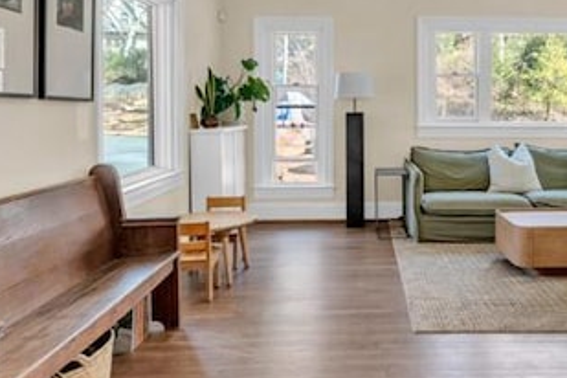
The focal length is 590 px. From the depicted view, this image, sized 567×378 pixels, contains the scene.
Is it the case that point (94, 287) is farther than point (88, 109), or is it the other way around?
point (88, 109)

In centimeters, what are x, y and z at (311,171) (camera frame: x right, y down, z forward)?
(32, -20, 644)

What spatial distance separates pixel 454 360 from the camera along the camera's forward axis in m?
2.84

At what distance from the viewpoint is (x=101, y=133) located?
3610 millimetres

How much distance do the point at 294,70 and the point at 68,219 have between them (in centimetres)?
371

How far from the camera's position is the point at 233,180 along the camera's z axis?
219 inches

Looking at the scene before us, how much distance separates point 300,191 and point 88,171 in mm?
3209

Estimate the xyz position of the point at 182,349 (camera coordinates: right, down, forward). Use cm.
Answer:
(-48, 79, 323)

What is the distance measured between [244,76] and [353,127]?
1306 mm

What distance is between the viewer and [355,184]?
6009 millimetres

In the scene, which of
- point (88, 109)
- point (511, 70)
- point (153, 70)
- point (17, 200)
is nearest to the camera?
point (17, 200)

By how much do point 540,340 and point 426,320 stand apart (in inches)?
24.9

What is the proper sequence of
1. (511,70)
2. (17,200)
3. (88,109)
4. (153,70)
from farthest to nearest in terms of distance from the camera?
(511,70), (153,70), (88,109), (17,200)

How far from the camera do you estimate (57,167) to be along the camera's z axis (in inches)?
125

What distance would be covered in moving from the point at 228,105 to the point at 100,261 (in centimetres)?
267

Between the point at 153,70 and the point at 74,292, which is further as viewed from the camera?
the point at 153,70

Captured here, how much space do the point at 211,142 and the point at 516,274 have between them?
107 inches

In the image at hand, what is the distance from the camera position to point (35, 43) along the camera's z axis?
287cm

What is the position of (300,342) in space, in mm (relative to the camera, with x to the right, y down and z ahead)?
(107, 781, 3196)

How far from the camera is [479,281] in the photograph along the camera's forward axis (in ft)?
13.2

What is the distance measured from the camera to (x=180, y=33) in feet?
16.3

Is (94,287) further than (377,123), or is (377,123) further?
(377,123)

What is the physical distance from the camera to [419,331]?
3212mm
